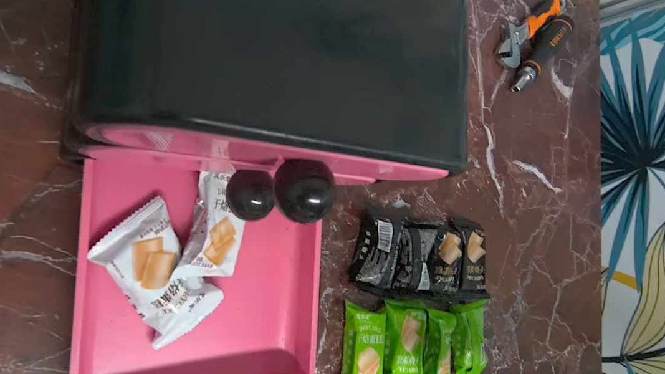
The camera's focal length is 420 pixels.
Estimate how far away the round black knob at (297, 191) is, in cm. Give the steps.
True size ≈ 2.8 cm
Opposite edges: (275, 191), (335, 191)
Apparent size = 335 − 275 = 60 px
Depth = focal length × true size ÷ apparent size = 420 × 2.8 ÷ 60 = 19.6 cm
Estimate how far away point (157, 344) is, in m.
0.29
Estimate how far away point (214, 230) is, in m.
0.30
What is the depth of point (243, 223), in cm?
32.2
